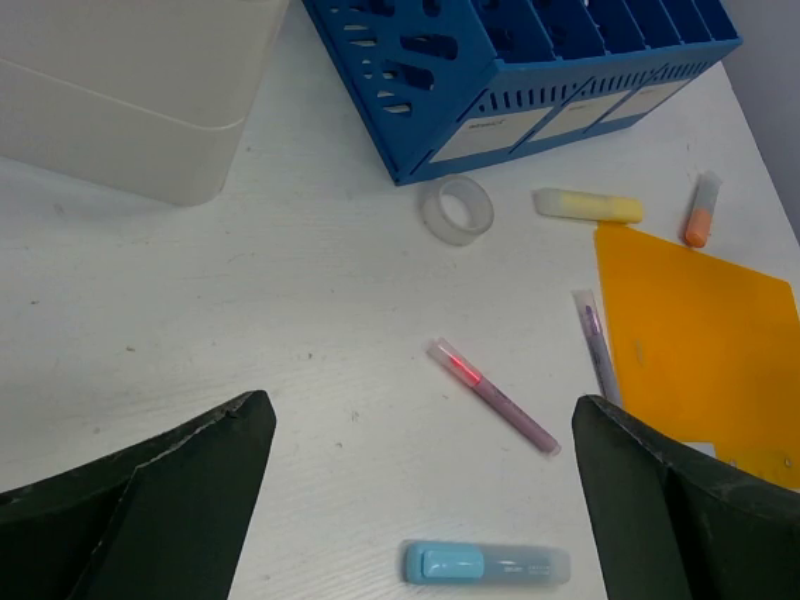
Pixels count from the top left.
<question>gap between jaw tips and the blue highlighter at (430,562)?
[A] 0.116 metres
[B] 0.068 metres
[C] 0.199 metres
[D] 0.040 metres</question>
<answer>C</answer>
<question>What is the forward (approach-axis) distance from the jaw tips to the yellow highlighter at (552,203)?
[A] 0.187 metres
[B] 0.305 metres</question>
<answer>B</answer>
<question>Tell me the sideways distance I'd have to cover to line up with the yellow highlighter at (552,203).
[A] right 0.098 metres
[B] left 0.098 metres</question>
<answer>A</answer>
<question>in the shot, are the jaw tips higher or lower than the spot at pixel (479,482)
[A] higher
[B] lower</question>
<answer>A</answer>
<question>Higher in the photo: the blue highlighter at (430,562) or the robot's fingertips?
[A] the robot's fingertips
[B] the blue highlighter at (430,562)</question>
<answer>A</answer>
